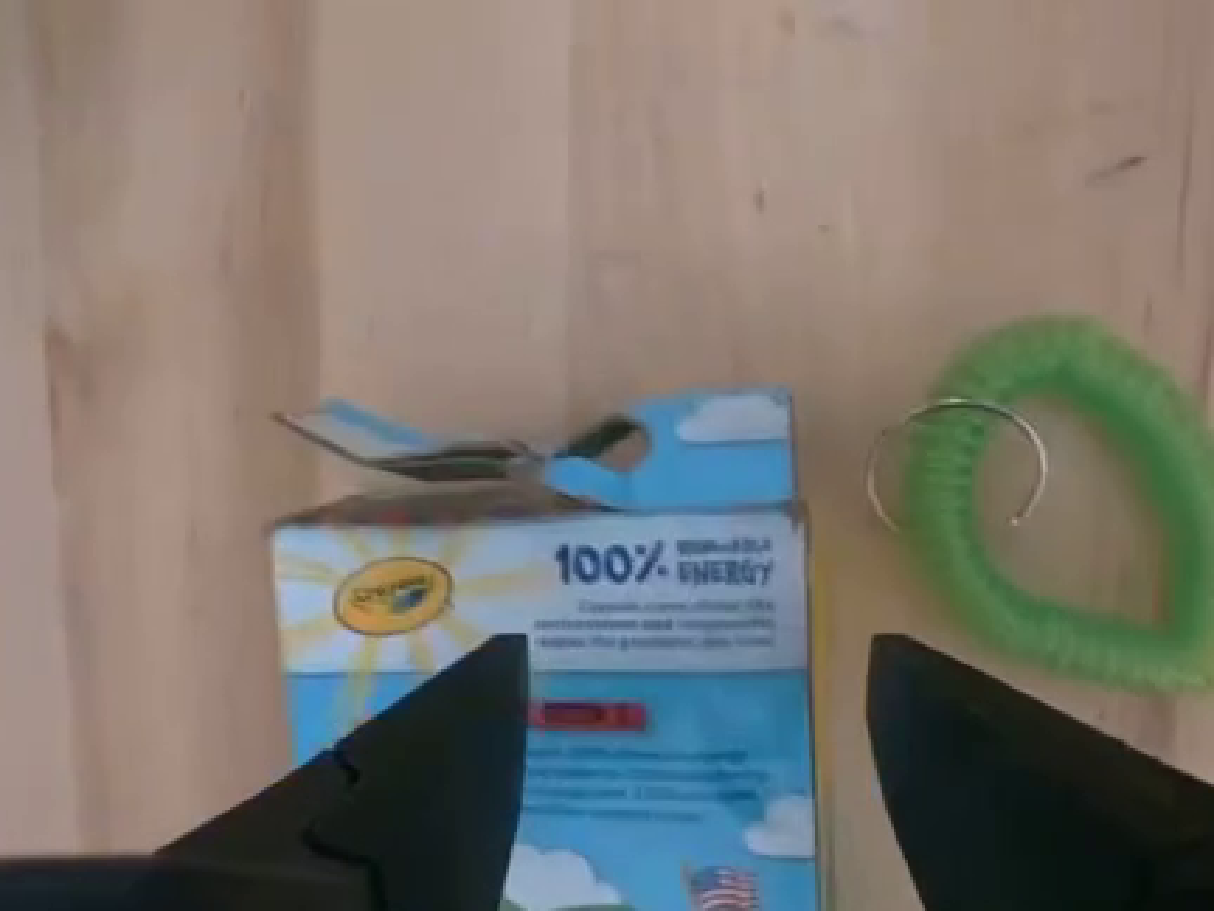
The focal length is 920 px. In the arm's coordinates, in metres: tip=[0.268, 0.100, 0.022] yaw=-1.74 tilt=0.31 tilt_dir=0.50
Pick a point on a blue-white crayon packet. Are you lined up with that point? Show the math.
Blue-white crayon packet: at (552, 732)
Where the gripper would land: (715, 667)
Gap right in the image: about -0.019 m
Gap up in the image: about -0.008 m
Image right, in the arm's axes = (cos(yaw), sin(yaw)) = (cos(-1.74), sin(-1.74)) = (-0.168, -0.986)
Image up, in the arm's axes = (-sin(yaw), cos(yaw)) = (0.986, -0.168)
Move = gap right * image right + gap up * image up = -0.019 * (-0.168, -0.986) + (-0.008) * (0.986, -0.168) = (-0.005, 0.020) m
New position = tip + move = (0.268, 0.100) + (-0.005, 0.020) = (0.263, 0.120) m
Length of the move = sqrt((-0.005)^2 + 0.020^2) = 0.021 m
Lined up (within 0.02 m)? 0.021 >= 0.02, so no
